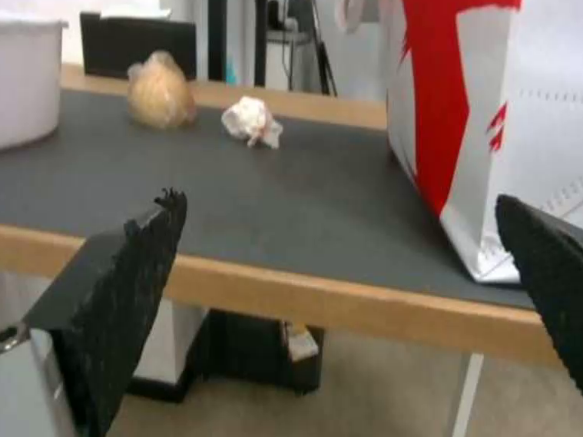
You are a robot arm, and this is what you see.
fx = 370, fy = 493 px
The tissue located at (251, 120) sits 0.455 meters from the camera.
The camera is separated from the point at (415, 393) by 1.303 meters.
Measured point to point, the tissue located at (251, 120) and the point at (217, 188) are 0.129 meters apart.
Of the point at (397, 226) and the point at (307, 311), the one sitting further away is the point at (397, 226).
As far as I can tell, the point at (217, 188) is 0.348 meters from the camera.
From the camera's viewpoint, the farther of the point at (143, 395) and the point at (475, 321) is the point at (143, 395).
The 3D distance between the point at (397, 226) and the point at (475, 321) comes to 0.101 meters.
